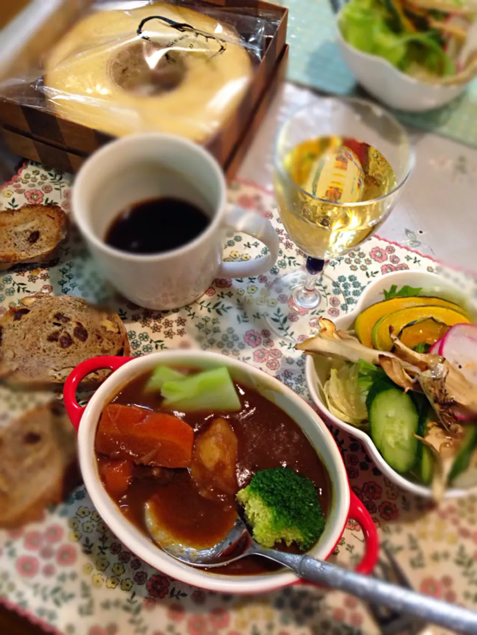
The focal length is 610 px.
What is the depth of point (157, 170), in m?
0.31
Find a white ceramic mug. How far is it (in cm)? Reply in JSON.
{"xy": [154, 180], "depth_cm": 30.9}
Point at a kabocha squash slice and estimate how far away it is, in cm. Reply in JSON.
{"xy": [388, 308], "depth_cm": 39.4}
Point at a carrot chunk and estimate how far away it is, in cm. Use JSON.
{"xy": [145, 436], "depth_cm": 35.9}
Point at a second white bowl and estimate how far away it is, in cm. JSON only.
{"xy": [395, 83], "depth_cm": 41.8}
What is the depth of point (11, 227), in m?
0.45
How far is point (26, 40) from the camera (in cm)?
37.1
